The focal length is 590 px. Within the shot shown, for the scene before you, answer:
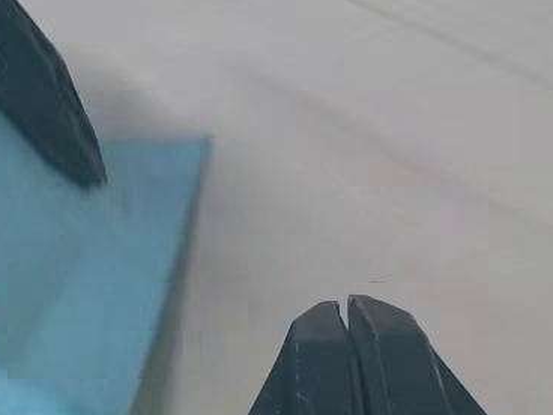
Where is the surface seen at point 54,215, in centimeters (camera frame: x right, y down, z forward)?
(-6.7, 0.3, 18.1)

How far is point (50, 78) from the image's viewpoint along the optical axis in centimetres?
17.1

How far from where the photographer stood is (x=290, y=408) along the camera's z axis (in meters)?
0.065

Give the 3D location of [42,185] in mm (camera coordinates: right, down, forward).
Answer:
(-72, -6, 183)

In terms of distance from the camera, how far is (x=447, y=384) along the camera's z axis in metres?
0.067

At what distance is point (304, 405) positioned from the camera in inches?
2.53

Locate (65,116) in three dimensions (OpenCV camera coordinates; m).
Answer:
(-0.060, -0.026, 0.173)

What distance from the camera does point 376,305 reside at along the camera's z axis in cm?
8.1

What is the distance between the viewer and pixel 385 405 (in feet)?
0.212

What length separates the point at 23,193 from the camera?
0.584 ft

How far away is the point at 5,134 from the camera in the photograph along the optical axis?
0.178 meters

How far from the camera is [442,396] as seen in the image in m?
0.066
